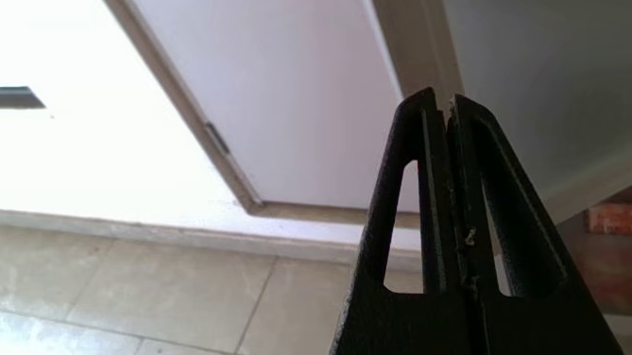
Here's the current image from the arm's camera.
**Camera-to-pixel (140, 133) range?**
1.5 meters

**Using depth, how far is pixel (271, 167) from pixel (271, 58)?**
0.4 meters

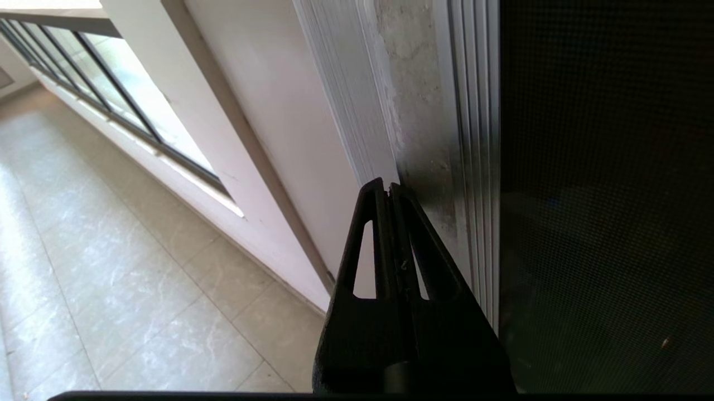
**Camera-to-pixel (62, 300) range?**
2.1 meters

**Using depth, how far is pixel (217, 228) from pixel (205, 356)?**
0.8 meters

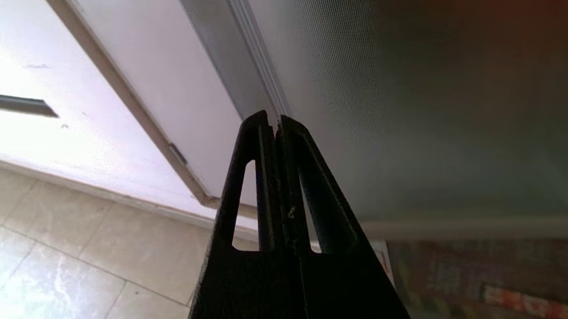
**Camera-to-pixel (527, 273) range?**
0.6 meters

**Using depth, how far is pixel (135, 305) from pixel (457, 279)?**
1.1 meters

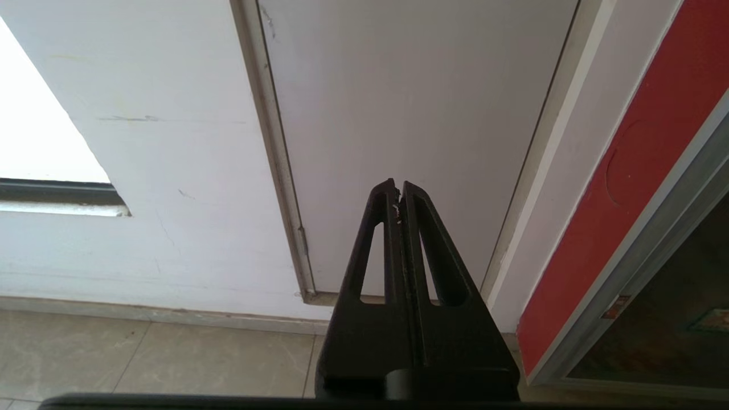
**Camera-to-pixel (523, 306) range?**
1.0 meters

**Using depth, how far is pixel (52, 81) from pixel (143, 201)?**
0.3 meters

